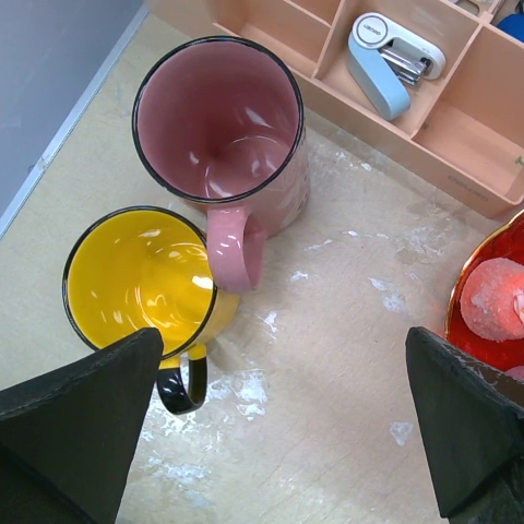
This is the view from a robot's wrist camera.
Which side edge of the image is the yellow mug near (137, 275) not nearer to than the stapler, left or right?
right
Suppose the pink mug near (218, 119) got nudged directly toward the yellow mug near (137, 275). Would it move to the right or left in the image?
left
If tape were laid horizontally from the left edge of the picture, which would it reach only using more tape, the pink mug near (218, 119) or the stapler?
the stapler
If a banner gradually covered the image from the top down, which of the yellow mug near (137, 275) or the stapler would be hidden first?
the stapler
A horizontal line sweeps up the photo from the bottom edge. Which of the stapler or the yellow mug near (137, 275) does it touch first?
the yellow mug
